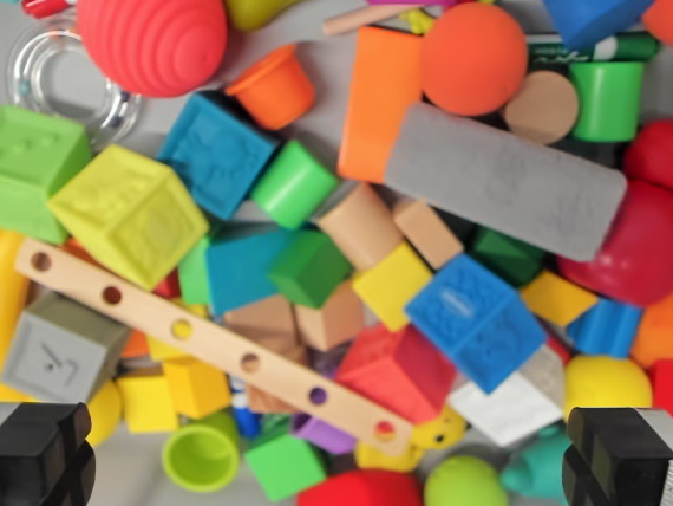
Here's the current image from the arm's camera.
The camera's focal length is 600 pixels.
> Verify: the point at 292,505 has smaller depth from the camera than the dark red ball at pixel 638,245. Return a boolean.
False
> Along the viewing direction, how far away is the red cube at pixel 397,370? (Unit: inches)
14.7
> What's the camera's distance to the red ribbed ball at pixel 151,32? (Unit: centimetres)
31.5
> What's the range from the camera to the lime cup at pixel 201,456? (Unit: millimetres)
467
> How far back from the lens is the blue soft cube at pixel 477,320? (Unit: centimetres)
33.7
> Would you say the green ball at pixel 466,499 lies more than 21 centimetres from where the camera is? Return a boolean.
True
